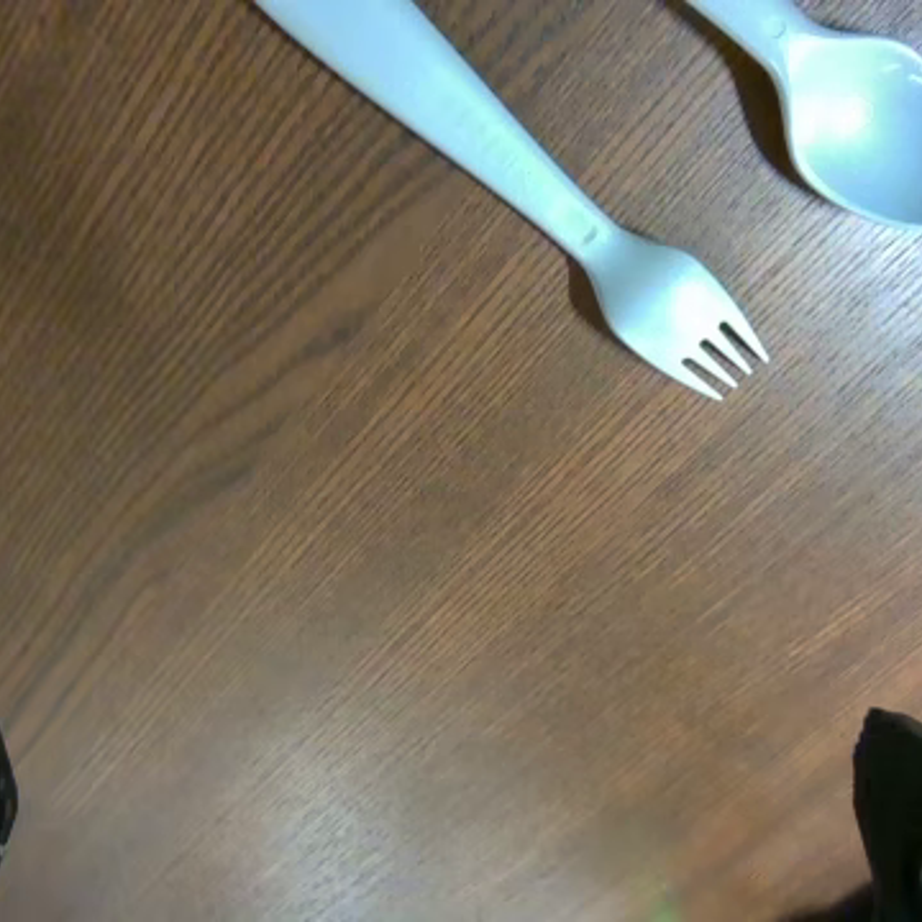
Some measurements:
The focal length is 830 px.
Input: How far in front of the end effector tip, along its axis, is the spoon at [884, 142] in cm?
Output: 12.9 cm
Input: Along the gripper's axis, how far is the fork at [672, 316] ahead of the jaws in cm?
Output: 12.8 cm
Input: How far do the fingertips need to slide left or right to match up with the spoon at [884, 142] in cm?
Output: Right: 10.6 cm
Input: What's the lateral misalignment of the fork at [672, 316] relative to the jaws in cm?
Output: Right: 6.3 cm
Input: on the wrist cam picture how far up or down is the spoon at [884, 142] from where the fingers aim
(in cm)
Output: Up: 5.9 cm
Input: Quick one: in the hand's frame, is the fork at [672, 316] up or down from the tool line, and how far in cm?
Output: Up: 1.8 cm
